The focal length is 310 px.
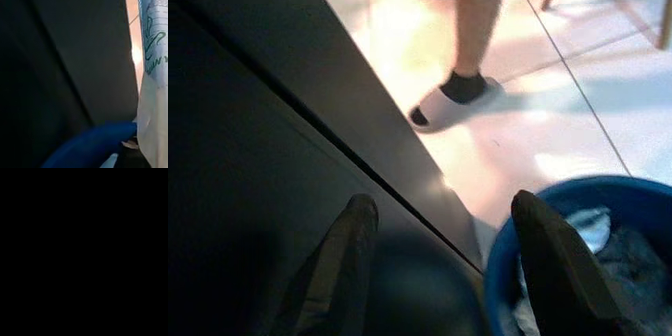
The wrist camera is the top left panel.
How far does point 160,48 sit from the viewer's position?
69 mm

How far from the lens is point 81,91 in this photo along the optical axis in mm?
501

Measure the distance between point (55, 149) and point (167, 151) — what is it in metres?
0.481

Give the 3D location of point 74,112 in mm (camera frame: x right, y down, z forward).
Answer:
(-15, 48, 518)

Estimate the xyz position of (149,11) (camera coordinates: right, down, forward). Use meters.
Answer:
(0.016, -0.018, 0.075)

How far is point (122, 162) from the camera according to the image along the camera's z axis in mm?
68

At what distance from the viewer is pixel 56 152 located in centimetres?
48.2

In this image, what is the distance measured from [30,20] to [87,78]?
0.173m

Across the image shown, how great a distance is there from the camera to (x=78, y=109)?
523 millimetres

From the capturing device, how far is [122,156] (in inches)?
2.74

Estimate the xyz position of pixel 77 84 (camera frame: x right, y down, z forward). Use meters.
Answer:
(-0.008, 0.002, 0.485)

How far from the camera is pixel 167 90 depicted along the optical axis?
6.5 cm

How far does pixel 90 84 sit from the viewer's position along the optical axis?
0.513 m

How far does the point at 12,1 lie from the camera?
0.320 metres
